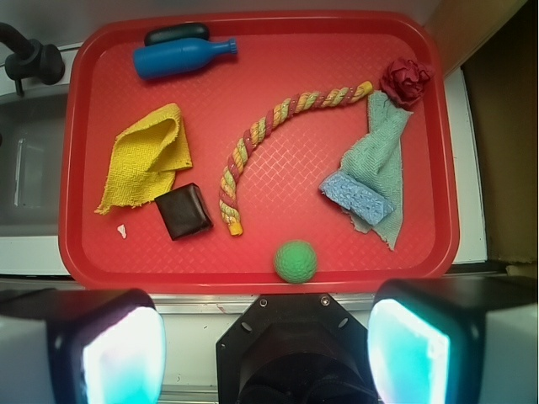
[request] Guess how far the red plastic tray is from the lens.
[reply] I'd say 11.8in.
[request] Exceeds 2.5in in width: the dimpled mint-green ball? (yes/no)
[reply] No.
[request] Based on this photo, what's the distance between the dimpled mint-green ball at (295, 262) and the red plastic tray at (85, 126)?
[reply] Somewhere around 10.6in.
